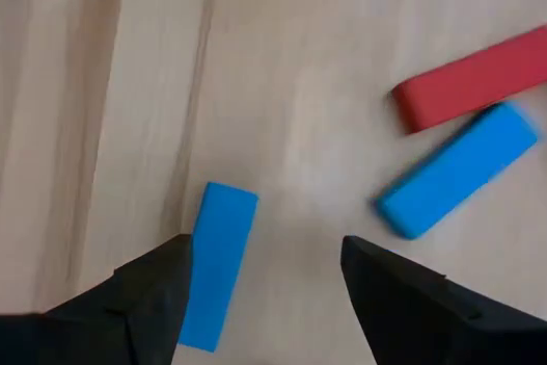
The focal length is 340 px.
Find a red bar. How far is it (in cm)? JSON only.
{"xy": [482, 76], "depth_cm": 14.8}
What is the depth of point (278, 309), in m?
0.16
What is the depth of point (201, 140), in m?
0.16
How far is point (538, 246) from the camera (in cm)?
16.0
